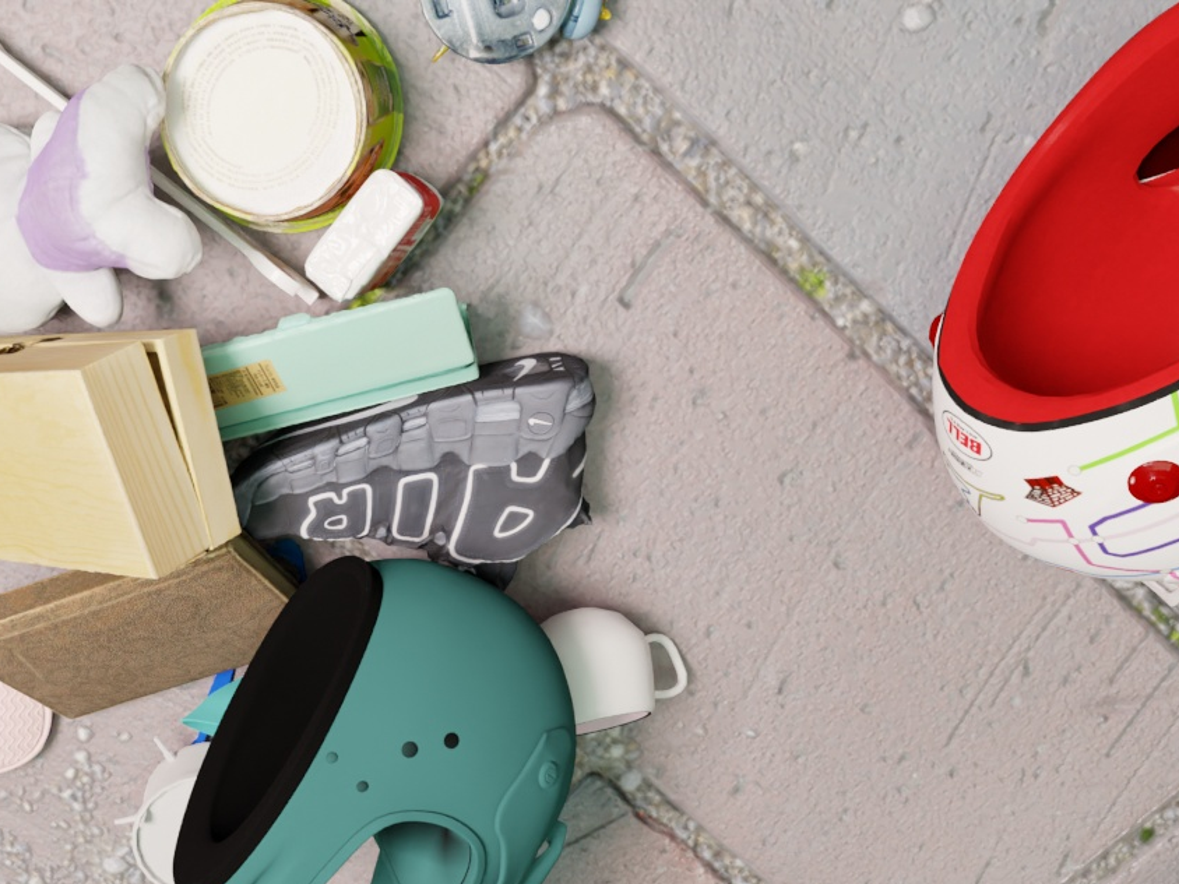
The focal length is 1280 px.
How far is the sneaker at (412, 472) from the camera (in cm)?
82.8
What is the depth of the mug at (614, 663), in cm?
86.3
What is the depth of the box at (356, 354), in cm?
78.5
